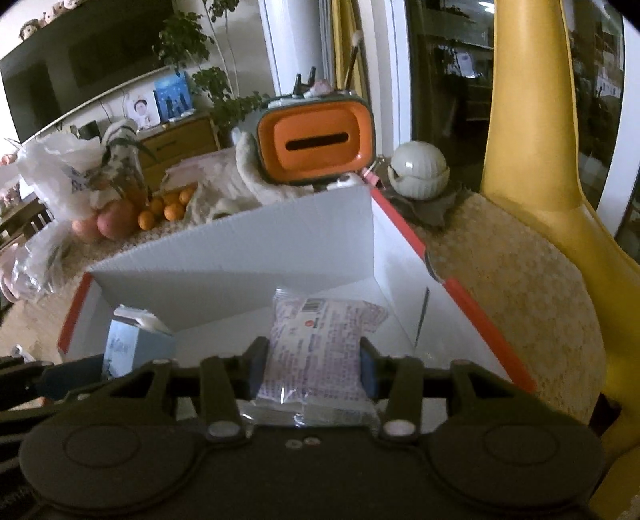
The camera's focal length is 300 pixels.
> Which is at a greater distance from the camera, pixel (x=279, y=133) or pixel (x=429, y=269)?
Pixel (x=279, y=133)
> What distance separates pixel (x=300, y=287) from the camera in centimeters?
Approximately 29.4 centimeters
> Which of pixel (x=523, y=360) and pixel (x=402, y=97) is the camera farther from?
Pixel (x=402, y=97)
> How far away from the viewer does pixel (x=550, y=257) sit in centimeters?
Approximately 29.9 centimeters
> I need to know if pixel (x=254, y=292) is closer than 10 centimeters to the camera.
No
